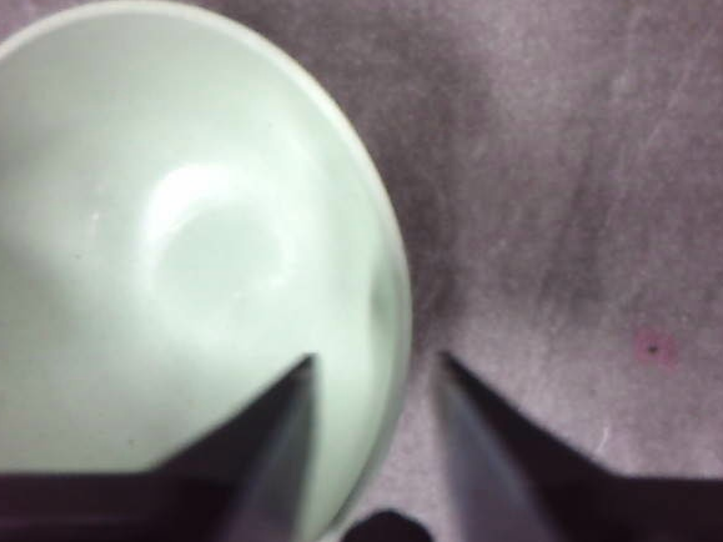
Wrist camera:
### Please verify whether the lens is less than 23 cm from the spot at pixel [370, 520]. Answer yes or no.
Yes

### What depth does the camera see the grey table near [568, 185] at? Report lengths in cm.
Roughly 15.1 cm.

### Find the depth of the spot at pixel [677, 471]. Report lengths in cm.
It's 14.6 cm away.

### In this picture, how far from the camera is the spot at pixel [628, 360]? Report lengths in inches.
Somewhere near 5.8 in.

